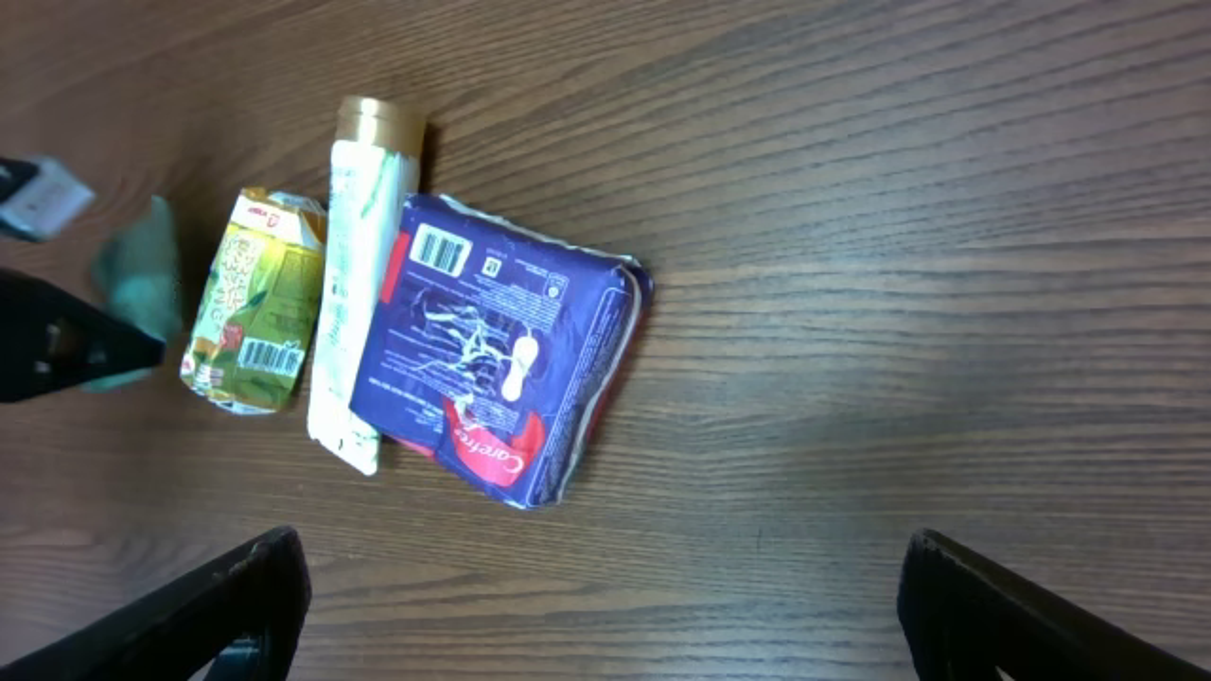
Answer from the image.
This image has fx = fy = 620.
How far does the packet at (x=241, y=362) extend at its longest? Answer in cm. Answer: 13.9
